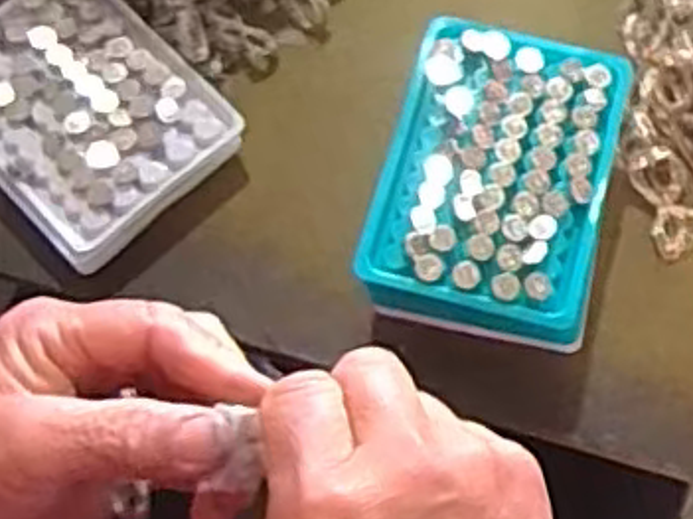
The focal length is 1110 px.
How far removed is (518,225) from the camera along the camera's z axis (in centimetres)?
46.5

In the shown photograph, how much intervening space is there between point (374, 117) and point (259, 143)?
0.056 m

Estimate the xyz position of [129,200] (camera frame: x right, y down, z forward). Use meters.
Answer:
(-0.096, -0.027, 0.515)

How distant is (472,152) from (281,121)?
111 millimetres

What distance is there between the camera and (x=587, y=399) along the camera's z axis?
486mm

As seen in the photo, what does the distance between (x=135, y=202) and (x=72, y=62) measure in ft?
0.252

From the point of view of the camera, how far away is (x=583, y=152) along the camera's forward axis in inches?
18.61

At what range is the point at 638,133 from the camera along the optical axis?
1.682 feet

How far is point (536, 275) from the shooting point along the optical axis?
457 mm

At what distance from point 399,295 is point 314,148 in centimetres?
10.4

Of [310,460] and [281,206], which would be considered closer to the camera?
[310,460]

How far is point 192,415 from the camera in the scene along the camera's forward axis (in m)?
0.363

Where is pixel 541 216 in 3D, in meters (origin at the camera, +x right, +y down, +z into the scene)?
(0.083, -0.018, 0.465)

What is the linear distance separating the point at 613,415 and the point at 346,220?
15.1 cm

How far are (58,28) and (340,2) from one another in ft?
0.443

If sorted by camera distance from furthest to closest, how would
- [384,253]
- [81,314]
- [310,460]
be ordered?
[384,253] > [81,314] > [310,460]

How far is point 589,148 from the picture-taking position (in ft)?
1.553

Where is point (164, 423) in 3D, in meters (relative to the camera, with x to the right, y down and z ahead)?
(-0.056, 0.051, 0.361)

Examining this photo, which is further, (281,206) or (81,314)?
(281,206)

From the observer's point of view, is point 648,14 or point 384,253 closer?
point 384,253

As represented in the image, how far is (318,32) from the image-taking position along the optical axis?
1.828ft

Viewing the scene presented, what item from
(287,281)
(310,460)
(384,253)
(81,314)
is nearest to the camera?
(310,460)

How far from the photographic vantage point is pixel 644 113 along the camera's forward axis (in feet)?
1.694
